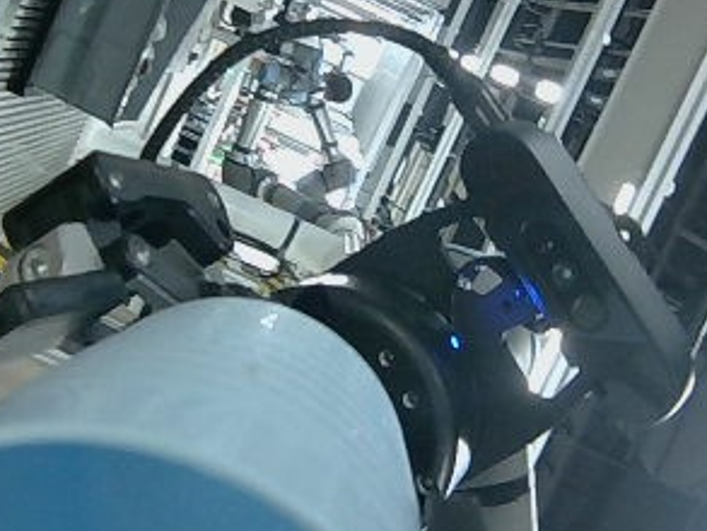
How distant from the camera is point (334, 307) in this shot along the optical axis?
0.318 m

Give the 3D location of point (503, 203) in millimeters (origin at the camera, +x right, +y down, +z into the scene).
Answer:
(42, -17, 315)

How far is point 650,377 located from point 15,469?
0.569 feet

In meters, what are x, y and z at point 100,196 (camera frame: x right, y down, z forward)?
(-0.065, -0.018, 0.286)

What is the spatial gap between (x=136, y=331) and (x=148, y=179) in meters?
0.148

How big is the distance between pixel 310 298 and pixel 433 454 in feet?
0.189

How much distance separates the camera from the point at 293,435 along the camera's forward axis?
135 millimetres

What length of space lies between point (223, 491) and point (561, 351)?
0.153m

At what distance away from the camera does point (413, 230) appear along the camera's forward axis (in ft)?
1.112

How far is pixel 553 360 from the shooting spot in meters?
0.339

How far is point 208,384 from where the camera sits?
14.0 cm

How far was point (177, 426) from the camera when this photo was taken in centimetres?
12.5

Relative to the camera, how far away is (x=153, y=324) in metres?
0.171

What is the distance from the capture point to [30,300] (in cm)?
25.4

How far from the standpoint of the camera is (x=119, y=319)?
301mm

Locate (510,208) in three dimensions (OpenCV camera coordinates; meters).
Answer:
(0.044, -0.016, 0.314)
